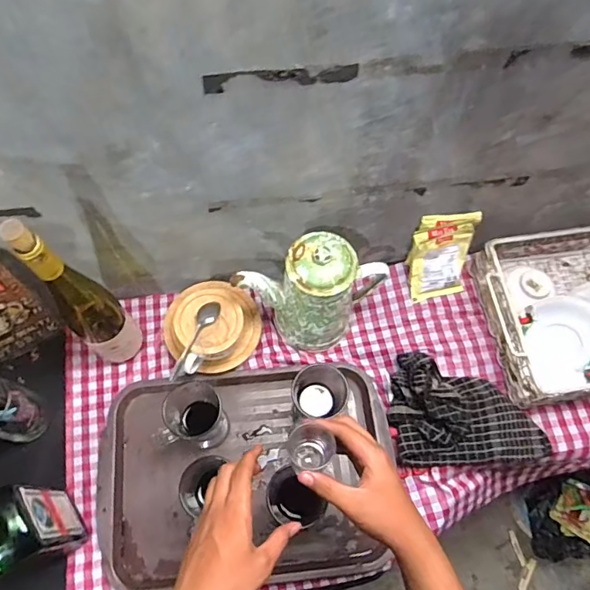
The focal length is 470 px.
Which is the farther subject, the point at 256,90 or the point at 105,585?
the point at 105,585

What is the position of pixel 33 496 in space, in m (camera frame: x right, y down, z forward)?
(-0.321, 0.248, 0.558)

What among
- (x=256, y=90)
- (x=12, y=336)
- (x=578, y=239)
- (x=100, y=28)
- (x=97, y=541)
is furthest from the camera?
(x=578, y=239)

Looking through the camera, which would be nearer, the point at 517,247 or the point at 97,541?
the point at 97,541

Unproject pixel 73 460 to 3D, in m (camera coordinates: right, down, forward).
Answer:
(-0.340, 0.255, 0.703)

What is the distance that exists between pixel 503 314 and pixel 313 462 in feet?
1.322

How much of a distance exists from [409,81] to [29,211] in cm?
46.4

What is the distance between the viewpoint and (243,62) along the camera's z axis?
436mm

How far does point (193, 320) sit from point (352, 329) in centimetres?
27.4

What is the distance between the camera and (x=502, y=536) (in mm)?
1359

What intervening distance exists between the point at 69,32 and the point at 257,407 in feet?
1.790

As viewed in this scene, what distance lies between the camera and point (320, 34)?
0.420 meters

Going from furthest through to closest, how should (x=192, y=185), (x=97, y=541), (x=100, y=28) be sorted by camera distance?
(x=97, y=541) → (x=192, y=185) → (x=100, y=28)

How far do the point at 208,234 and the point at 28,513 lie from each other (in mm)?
415

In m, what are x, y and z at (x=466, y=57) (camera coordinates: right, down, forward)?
(0.165, -0.227, 0.470)

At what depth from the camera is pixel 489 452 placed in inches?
26.93

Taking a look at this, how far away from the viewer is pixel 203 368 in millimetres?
734

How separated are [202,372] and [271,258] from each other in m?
0.209

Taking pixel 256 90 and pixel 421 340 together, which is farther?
pixel 421 340

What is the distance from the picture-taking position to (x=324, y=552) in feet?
2.171

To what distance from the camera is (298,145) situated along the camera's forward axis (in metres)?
0.539

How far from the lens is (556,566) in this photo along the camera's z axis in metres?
1.330

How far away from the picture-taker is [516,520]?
1.356m
